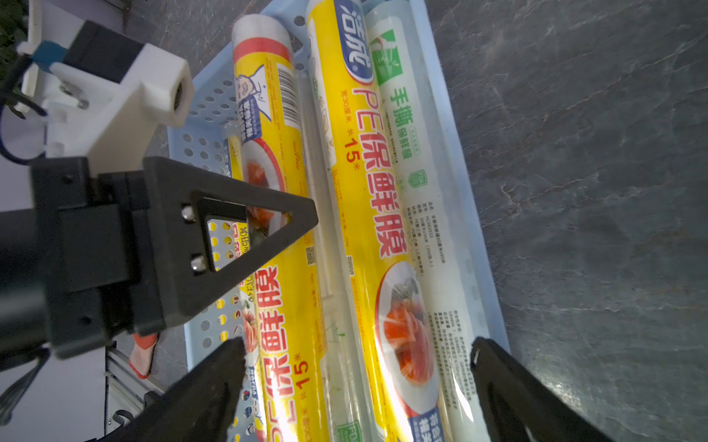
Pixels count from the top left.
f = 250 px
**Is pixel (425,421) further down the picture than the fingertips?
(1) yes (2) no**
1

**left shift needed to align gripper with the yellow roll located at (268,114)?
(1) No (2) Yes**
2

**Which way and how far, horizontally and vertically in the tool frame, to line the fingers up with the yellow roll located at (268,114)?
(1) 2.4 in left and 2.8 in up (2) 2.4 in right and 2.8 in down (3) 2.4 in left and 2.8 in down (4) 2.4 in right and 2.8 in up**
1

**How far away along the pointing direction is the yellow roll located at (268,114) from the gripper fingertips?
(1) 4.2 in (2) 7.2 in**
1

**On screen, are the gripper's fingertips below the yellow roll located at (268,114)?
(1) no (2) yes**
2

